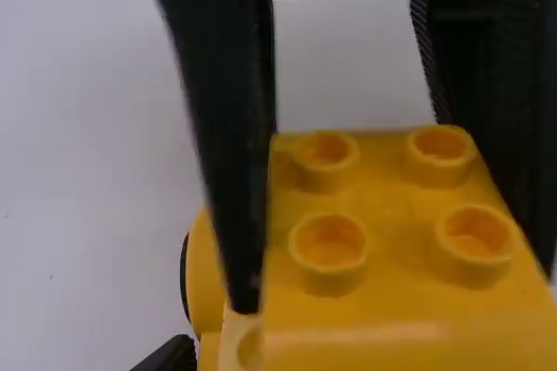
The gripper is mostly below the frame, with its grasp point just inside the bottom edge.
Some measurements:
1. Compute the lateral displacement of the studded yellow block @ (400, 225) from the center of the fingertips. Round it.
About 1 centimetre right.
